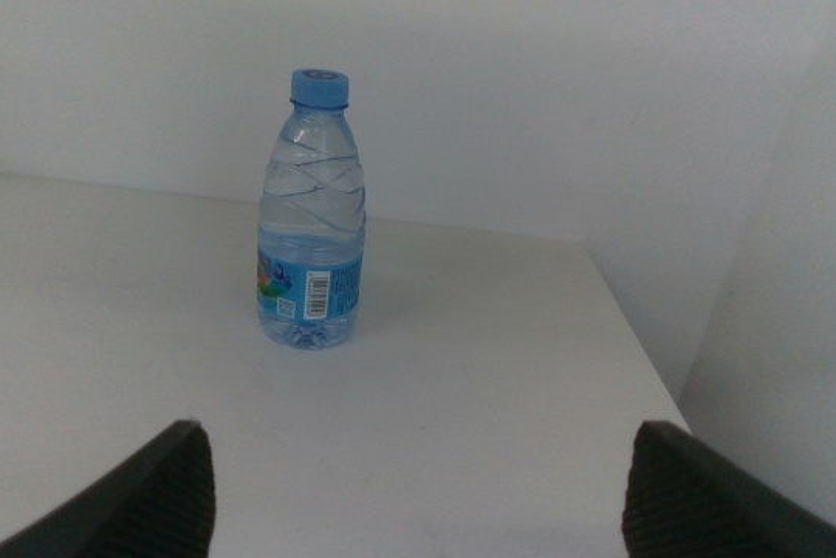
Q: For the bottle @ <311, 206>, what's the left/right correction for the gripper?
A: For the bottle @ <311, 206>: 5 cm to the left.
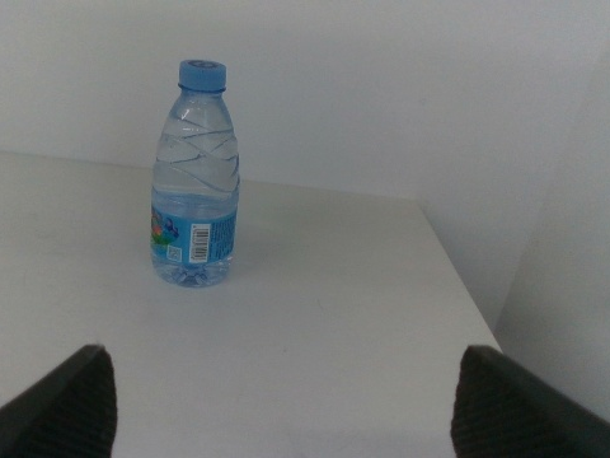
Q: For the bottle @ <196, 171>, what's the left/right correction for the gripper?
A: For the bottle @ <196, 171>: 5 cm to the left.
